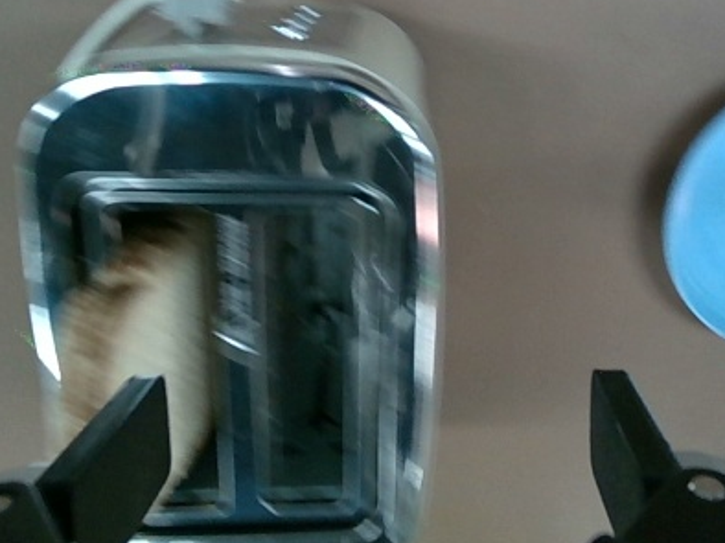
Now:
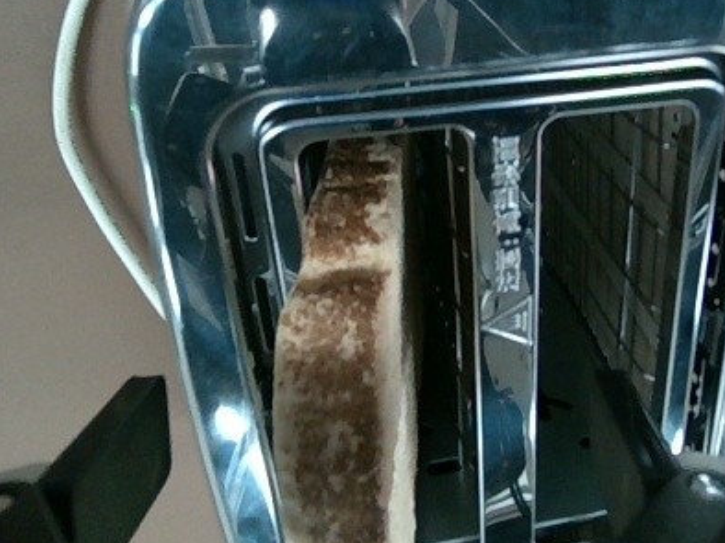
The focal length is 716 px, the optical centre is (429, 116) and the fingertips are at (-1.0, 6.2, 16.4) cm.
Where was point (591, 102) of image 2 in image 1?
[281, 204]
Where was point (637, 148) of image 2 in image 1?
[327, 239]
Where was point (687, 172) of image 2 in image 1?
[357, 257]
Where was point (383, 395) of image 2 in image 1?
[120, 351]
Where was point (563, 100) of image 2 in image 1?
[263, 201]
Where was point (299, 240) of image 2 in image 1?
[108, 262]
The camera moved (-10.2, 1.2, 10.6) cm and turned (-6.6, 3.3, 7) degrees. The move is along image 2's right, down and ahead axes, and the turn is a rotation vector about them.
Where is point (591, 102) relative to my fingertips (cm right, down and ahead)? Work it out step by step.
Same point in image 1: (281, 204)
Lens distortion: small
Corrected for the turn = (281, 204) rotated by (6.6, -3.3, -7) degrees = (246, 142)
Shift in x = 246 - 591 = -345 px
Pixels from centre = 246 - 429 = -183 px
Depth = (focal length * move right - pixels from centre * move ahead) / shift = (716 * (-10.2) - (-183) * 10.6) / (-345) = (-7303.2 - (-1939.8)) / (-345) = -5363.4 / (-345) = 15.5 cm
Right of the camera = (x - centre x) * depth / focal length = (591 - 429) * 15.5 / 716 = 3.5 cm
Down from the camera = (y - centre y) * depth / focal length = (102 - 116) * 15.5 / 716 = -0.3 cm
From the fingertips = (right, down, depth) - fingertips = (3.5, -0.3, 15.5) - (-1.0, 6.2, 16.4) = (4.5, -6.5, -0.9) cm
Between the fingers? no
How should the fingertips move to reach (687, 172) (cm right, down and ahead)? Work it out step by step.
Same point in image 1: (357, 257)
Lens distortion: small
Corrected for the turn = (357, 257) rotated by (6.6, -3.3, -7) degrees = (329, 184)
Shift in x = 329 - 687 = -358 px
Pixels from centre = 329 - 429 = -100 px
Depth = (focal length * move right - pixels from centre * move ahead) / shift = (716 * (-10.2) - (-100) * 10.6) / (-358) = (-7303.2 - (-1060)) / (-358) = -6243.2 / (-358) = 17.4 cm
Right of the camera = (x - centre x) * depth / focal length = (687 - 429) * 17.4 / 716 = 6.3 cm
Down from the camera = (y - centre y) * depth / focal length = (172 - 116) * 17.4 / 716 = 1.4 cm
From the fingertips = (right, down, depth) - fingertips = (6.3, 1.4, 17.4) - (-1.0, 6.2, 16.4) = (7.3, -4.8, 1.0) cm
Between the fingers? no
